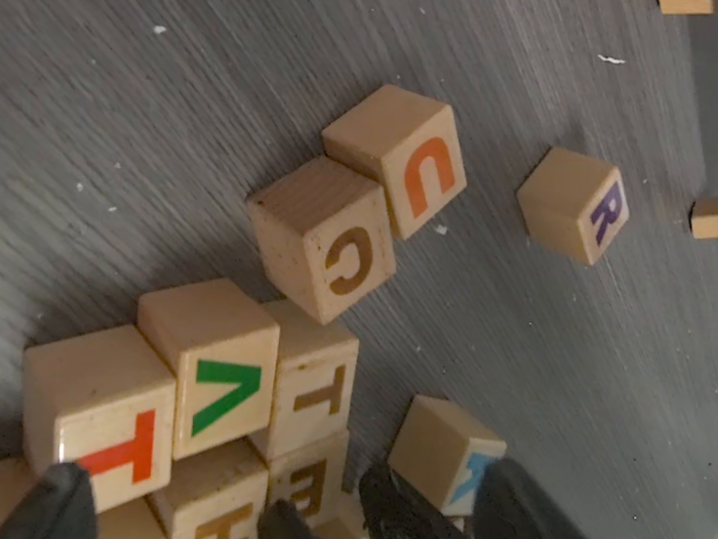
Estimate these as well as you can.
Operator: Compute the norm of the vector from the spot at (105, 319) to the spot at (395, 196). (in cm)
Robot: 8.6
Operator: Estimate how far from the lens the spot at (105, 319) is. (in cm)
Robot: 17.4
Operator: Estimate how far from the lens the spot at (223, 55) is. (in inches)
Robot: 6.6
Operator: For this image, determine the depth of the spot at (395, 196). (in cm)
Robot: 18.9
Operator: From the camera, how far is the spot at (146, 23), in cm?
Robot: 14.9
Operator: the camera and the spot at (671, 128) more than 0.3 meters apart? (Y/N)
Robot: Y
